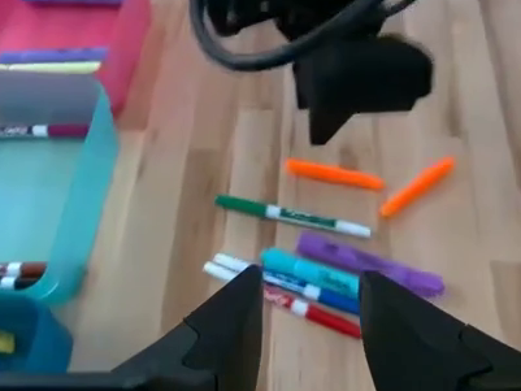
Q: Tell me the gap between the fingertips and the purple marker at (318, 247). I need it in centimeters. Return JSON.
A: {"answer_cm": 23.5}
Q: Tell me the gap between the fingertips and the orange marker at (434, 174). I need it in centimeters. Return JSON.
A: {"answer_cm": 30.4}
